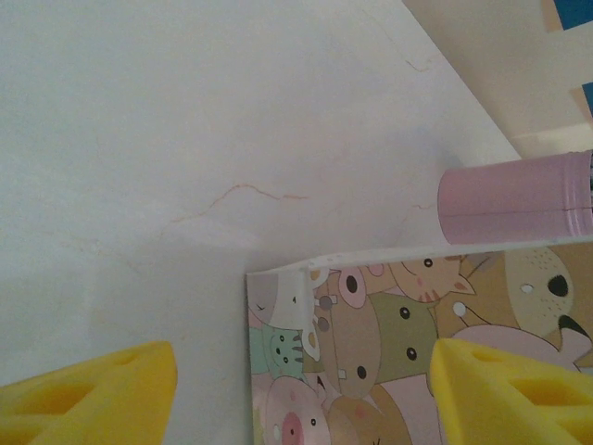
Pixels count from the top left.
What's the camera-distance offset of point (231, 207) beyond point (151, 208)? approx. 38 mm
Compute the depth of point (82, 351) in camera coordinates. approx. 182 mm
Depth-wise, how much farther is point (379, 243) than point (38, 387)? approx. 301 mm
